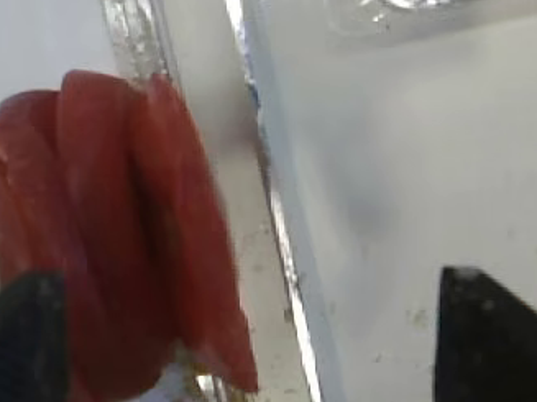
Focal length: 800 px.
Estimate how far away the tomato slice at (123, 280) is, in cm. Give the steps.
Real size ≈ 8.1 cm
Edge pixels: (90, 72), (141, 393)
Apparent size = √((141 − 90)² + (393 − 72)²) = 325 px
Depth = focal length × real size ÷ apparent size = 800 × 8.1 ÷ 325 = 19.9 cm
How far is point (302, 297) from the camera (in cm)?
24.0
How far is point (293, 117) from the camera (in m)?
0.238
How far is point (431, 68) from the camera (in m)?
0.240
